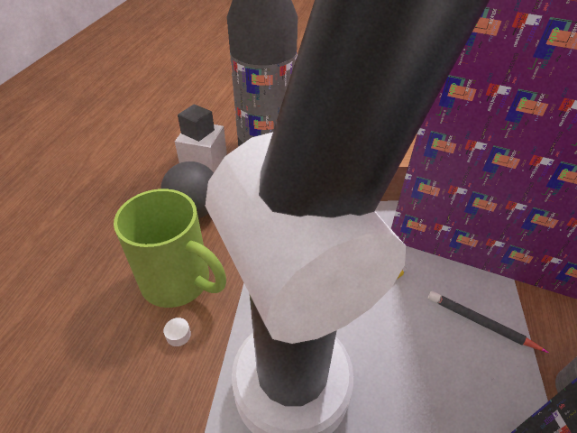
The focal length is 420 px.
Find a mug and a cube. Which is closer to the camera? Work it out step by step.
Mug: pixel (173, 259), depth ≈ 36.8 cm
Cube: pixel (196, 122), depth ≈ 50.5 cm
Compare the depths: 36.8 < 50.5
Closer to the camera: mug
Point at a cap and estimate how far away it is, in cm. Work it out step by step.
Location: (177, 332)
Edges: (173, 319), (181, 344)
Size in pixels = √((181 - 173)² + (344 - 319)²) = 26 px
Real size ≈ 2.4 cm
Distance = focal length · real size / size in pixels = 420 · 2.4 / 26 = 38.8 cm
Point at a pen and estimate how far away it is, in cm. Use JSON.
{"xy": [483, 320], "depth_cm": 40.0}
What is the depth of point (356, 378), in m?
0.37
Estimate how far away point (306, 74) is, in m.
0.16
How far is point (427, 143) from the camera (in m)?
0.38
